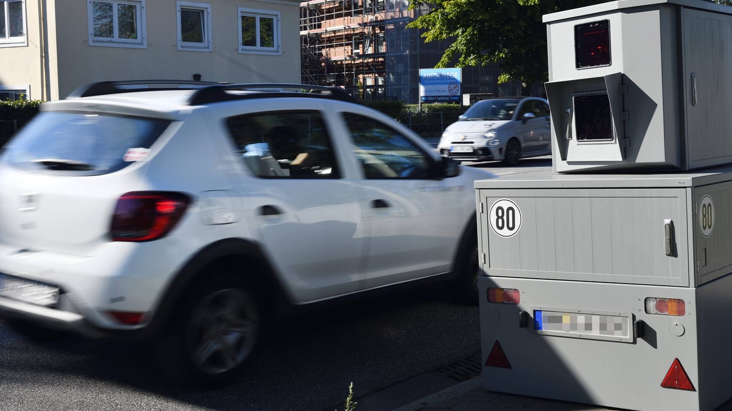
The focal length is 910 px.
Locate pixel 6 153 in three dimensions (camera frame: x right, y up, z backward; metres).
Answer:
(-2.23, 0.33, -5.82)

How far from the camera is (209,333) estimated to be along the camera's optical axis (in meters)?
5.20

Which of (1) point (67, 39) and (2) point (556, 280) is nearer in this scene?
(2) point (556, 280)

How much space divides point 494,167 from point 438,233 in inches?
580

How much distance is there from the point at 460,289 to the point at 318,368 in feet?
6.23

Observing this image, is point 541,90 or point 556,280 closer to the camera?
point 556,280

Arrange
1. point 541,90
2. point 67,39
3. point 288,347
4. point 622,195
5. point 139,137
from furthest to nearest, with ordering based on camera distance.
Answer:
point 541,90, point 67,39, point 288,347, point 139,137, point 622,195

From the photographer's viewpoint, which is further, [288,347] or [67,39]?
[67,39]

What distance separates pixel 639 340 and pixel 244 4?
3436cm

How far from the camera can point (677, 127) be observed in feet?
15.1

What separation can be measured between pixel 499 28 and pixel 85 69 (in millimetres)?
16349

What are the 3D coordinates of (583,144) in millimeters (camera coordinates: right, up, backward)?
(1168, 328, -4841)

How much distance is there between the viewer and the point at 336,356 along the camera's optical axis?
5.97 metres

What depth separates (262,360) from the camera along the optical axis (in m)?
5.88

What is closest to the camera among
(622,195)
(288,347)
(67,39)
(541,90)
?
(622,195)

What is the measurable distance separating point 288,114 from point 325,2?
69617mm

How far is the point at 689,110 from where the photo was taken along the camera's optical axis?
4.66 meters

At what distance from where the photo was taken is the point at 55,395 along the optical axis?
16.9 ft

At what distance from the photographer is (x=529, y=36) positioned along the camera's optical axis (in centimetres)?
3758

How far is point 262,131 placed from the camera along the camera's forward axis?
573 centimetres

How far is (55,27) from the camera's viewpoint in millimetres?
31180

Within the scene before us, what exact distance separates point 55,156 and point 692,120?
3.57m

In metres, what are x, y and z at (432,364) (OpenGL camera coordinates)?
(0.42, -1.00, -5.76)
